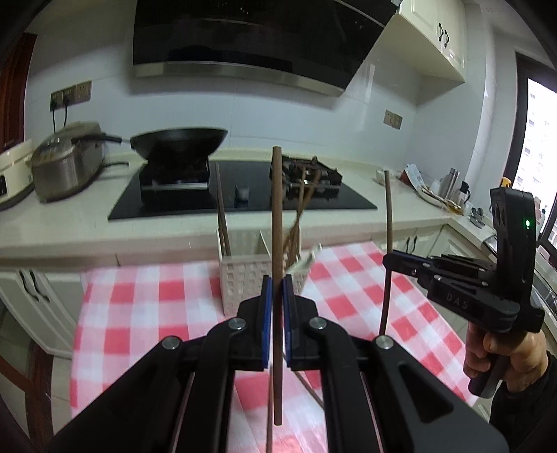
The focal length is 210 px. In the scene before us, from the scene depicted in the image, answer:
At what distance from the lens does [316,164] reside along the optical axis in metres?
0.83

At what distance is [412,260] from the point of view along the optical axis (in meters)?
0.18

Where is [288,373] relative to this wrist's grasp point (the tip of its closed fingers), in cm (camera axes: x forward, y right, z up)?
(15.8, 1.7, -19.4)

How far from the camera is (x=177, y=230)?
40.4cm

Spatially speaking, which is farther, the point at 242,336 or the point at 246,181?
the point at 246,181

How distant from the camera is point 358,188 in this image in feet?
2.74

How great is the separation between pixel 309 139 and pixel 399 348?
3.571ft

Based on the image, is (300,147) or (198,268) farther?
(300,147)

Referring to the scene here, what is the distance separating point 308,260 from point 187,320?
0.796ft

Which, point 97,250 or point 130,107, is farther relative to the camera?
point 130,107

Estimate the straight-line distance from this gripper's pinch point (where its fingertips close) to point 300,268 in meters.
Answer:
0.23

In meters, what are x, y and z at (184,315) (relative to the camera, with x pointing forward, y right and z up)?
(0.349, -0.171, -0.158)

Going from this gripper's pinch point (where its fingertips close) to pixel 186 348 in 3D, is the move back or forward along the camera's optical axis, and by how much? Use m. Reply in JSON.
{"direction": "back", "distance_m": 0.064}

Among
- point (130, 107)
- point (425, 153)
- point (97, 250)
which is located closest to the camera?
point (97, 250)

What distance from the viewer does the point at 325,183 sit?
0.75 metres

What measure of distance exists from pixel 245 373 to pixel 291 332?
0.913 ft

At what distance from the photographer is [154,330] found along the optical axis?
304 millimetres

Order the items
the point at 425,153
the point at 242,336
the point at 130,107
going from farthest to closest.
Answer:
1. the point at 425,153
2. the point at 130,107
3. the point at 242,336

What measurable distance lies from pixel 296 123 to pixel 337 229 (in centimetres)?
65.5

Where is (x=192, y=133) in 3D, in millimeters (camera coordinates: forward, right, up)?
(663, -300, 338)

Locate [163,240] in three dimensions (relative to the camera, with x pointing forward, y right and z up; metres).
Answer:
(0.388, -0.230, -0.023)

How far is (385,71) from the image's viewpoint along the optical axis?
35.35 inches

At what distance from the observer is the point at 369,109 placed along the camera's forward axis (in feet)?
3.34

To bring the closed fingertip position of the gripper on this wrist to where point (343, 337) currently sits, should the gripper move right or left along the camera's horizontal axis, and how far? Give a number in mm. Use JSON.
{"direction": "right", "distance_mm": 25}

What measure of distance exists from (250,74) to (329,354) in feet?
2.96

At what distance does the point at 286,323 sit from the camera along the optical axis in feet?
0.28

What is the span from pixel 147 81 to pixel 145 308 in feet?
2.78
